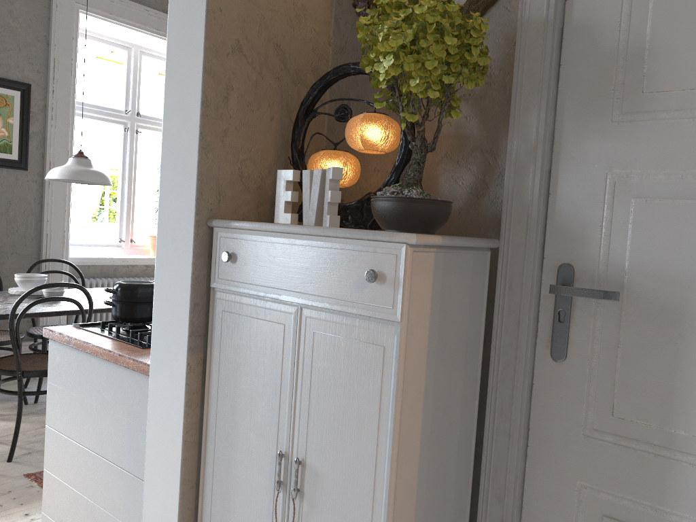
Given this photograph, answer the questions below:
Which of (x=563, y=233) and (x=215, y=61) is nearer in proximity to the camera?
(x=563, y=233)

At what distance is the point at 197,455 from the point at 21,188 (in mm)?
3562

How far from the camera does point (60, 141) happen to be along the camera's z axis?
14.7 ft

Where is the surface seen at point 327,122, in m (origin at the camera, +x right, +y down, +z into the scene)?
(-0.14, -0.43, 1.89)

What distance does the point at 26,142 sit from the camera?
4.31 metres

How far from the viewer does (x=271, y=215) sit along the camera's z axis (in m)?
1.75

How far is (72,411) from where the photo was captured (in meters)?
2.08

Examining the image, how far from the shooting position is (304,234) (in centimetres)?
136

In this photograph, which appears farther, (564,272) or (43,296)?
(43,296)

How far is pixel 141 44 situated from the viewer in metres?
5.28

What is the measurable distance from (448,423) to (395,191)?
54 centimetres

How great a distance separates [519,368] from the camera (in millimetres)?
1429

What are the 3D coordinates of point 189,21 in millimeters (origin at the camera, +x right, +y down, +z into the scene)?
(-482, -625, 1570)

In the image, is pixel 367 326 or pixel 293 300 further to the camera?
pixel 293 300

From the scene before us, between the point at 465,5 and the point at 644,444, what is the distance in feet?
3.73

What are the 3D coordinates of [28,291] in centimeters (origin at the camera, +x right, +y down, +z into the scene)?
(-170, 15, 296)

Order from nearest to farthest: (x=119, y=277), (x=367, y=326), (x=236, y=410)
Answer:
(x=367, y=326), (x=236, y=410), (x=119, y=277)

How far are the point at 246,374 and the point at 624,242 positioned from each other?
941 mm

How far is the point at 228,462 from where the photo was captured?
1.54 m

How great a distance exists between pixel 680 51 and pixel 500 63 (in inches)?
16.6

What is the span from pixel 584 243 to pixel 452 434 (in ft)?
1.74

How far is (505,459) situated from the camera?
1450 mm

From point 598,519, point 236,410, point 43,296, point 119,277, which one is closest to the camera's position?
point 598,519
